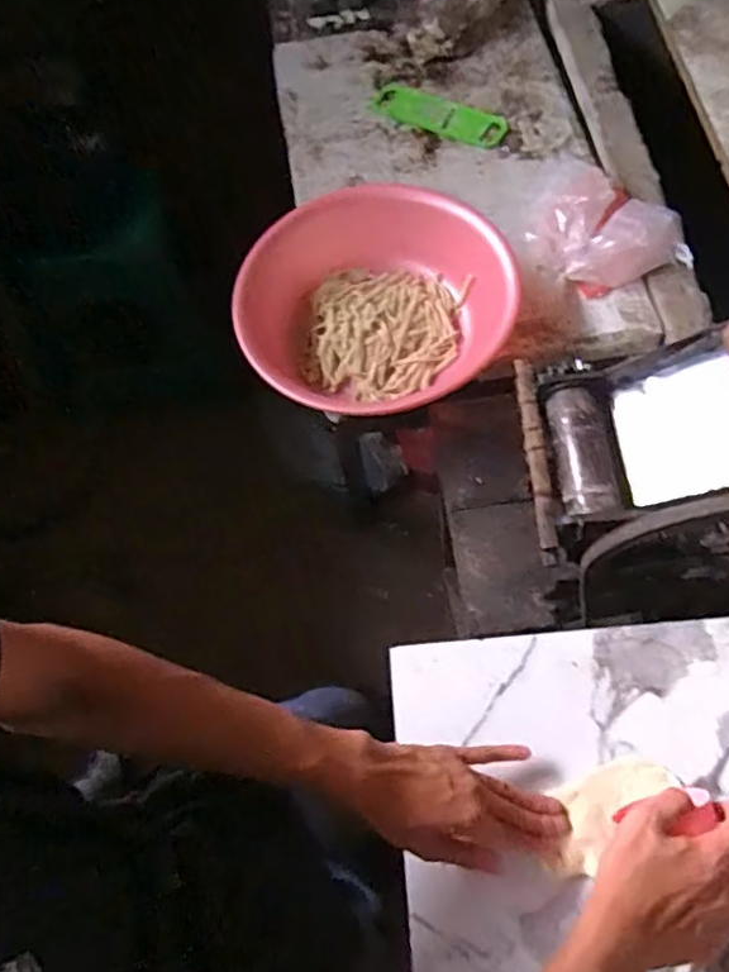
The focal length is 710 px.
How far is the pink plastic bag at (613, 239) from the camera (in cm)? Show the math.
Edges: (545, 185), (687, 264)
Physical size ≈ 27.1 cm
Apparent size = √((687 − 545)² + (264 − 185)²) = 162 px
Distance = focal length × physical size / apparent size = 710 × 27.1 / 162 = 118.8 cm
